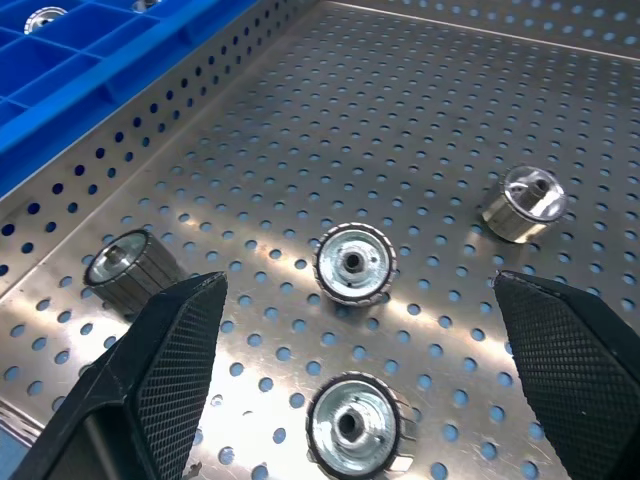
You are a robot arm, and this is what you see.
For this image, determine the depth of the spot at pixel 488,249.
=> approx. 229 millimetres
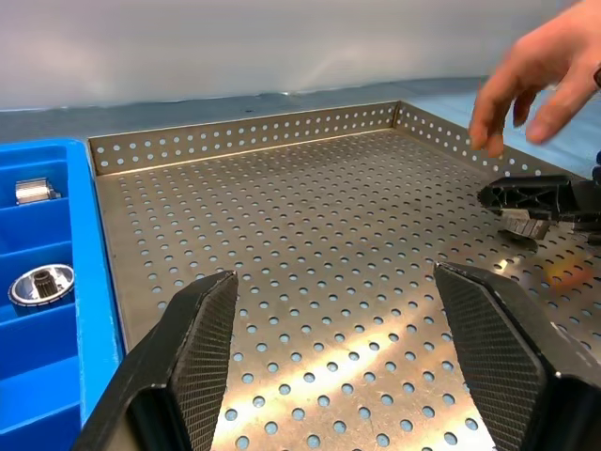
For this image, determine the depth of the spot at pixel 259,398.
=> approx. 193 millimetres
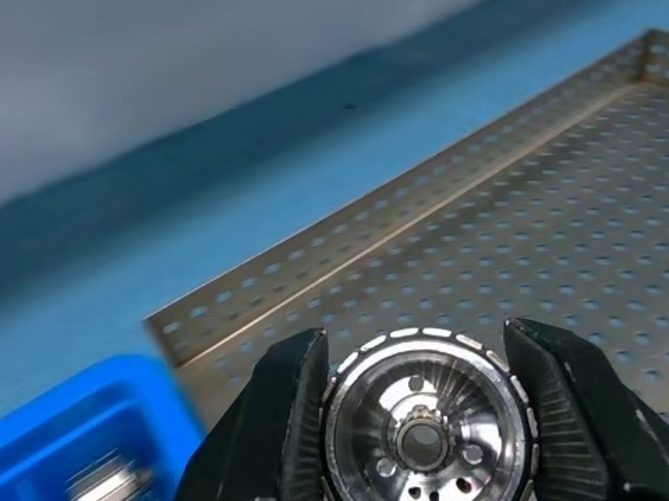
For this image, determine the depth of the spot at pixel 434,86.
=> approx. 444 millimetres
